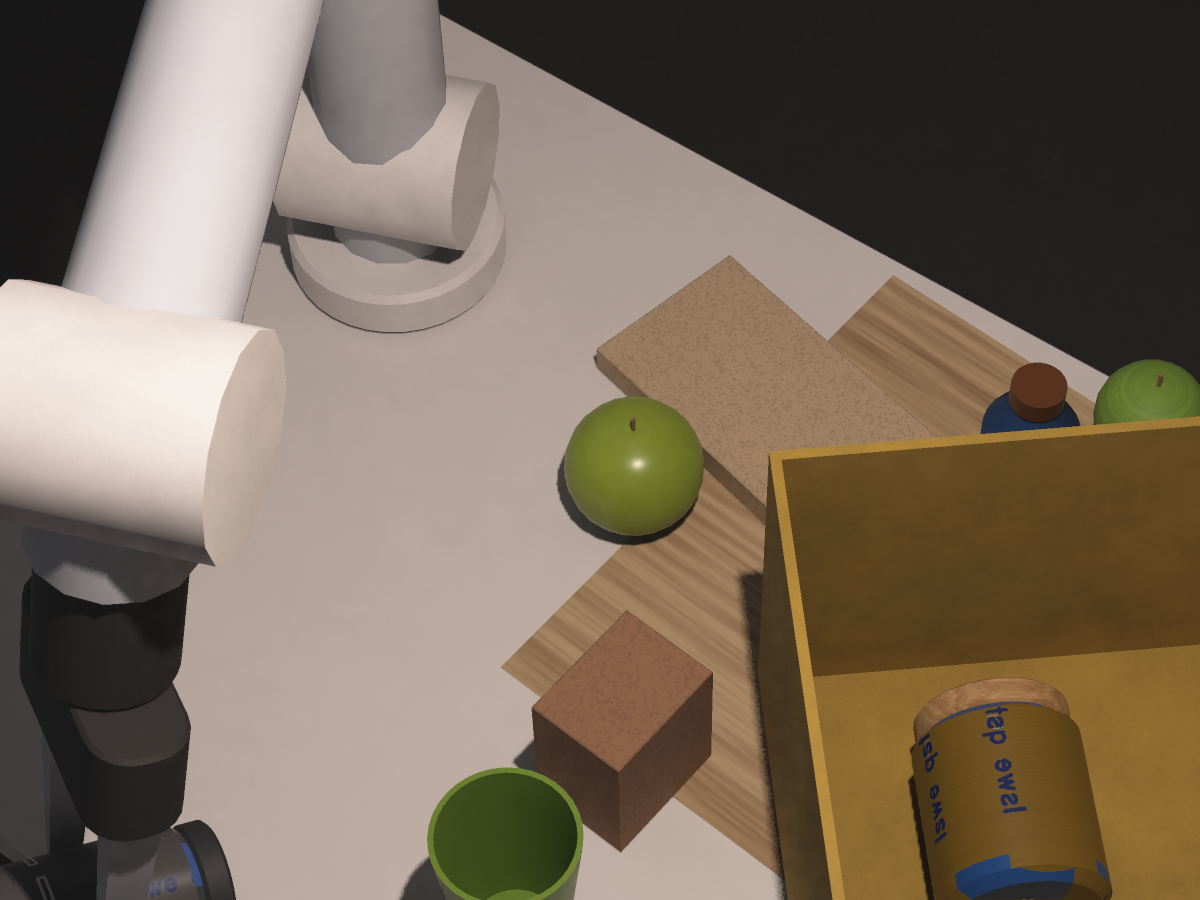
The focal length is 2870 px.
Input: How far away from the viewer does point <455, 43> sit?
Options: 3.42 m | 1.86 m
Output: 1.86 m
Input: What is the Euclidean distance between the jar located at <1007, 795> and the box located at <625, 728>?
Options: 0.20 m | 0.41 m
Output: 0.20 m
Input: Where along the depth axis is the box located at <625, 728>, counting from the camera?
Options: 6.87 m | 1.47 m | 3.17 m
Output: 1.47 m
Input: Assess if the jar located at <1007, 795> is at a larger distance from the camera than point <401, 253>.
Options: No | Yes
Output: No
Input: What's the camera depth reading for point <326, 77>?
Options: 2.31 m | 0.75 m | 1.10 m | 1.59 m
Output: 1.59 m
